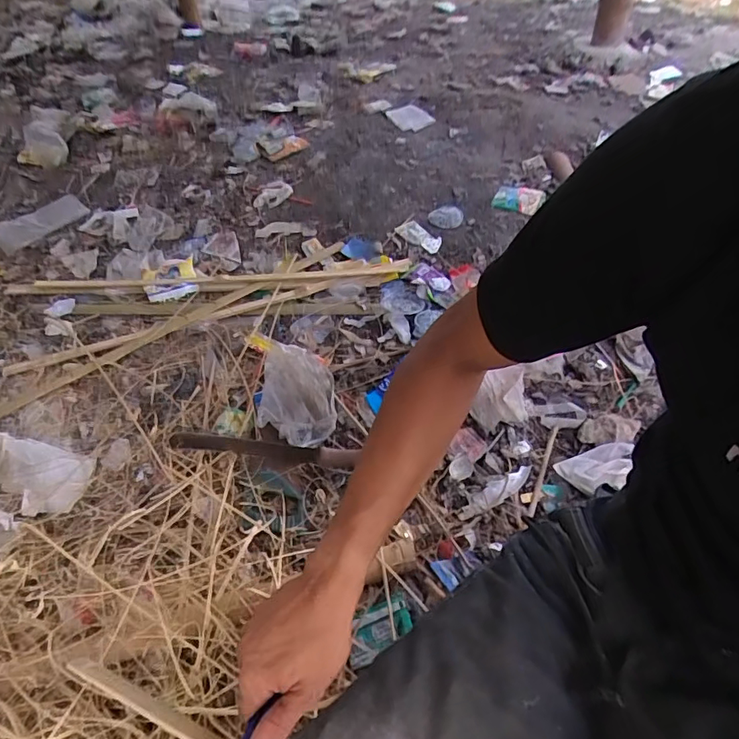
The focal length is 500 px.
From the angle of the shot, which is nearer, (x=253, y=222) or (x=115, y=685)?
(x=115, y=685)

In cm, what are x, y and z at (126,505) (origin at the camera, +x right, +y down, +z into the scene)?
(-39.6, 22.1, 81.8)

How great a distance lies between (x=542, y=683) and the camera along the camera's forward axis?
1.283 ft

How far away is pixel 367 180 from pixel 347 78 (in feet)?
2.426

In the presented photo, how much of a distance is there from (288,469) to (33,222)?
106.1 cm

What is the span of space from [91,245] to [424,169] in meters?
0.894

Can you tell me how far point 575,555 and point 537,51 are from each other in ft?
7.018

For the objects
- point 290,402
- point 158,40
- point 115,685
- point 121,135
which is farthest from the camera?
point 158,40

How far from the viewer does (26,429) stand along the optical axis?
3.007 ft

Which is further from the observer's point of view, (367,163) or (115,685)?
(367,163)

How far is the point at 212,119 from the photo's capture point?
1682 millimetres

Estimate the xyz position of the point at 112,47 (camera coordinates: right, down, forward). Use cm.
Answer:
(-101.5, -126.9, 198.0)

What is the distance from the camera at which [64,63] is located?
1.927m

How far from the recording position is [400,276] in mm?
1142

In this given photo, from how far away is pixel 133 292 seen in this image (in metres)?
1.166

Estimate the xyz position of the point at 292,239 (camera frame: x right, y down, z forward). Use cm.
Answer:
(-19.4, -32.7, 125.6)

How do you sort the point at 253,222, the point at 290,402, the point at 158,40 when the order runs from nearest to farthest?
the point at 290,402, the point at 253,222, the point at 158,40

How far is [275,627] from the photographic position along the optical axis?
40.9 cm

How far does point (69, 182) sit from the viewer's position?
1.494 meters

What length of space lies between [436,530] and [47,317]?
968mm

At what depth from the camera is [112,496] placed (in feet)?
2.702

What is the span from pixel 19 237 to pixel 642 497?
5.021ft

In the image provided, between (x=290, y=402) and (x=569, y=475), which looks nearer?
(x=569, y=475)
